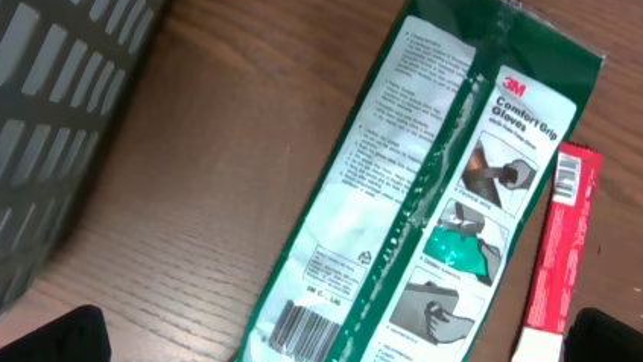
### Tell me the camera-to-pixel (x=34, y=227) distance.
approx. 23.5 cm

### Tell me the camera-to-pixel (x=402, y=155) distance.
approx. 31.0 cm

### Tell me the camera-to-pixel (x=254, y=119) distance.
approx. 31.9 cm

